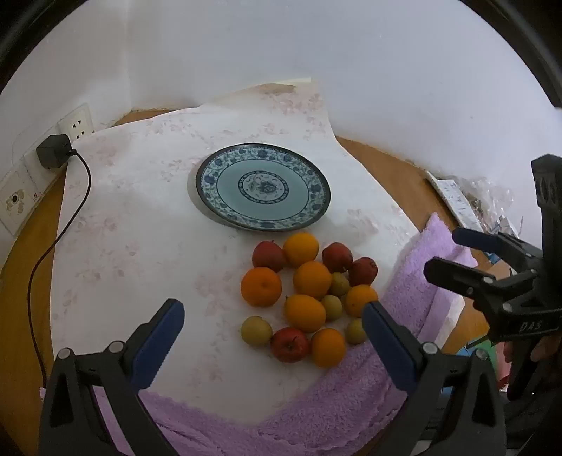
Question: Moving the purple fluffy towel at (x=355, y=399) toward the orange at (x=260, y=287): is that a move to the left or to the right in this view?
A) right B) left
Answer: B

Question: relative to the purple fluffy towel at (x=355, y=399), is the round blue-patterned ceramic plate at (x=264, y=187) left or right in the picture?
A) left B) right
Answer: A

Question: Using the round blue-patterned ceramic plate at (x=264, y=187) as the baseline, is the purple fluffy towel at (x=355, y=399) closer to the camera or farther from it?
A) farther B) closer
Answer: B

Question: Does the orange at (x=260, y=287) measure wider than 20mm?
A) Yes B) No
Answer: A

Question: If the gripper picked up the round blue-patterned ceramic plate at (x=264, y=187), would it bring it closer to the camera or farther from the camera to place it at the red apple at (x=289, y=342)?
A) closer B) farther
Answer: A

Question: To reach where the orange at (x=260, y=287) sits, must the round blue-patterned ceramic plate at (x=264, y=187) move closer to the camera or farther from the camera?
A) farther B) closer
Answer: B

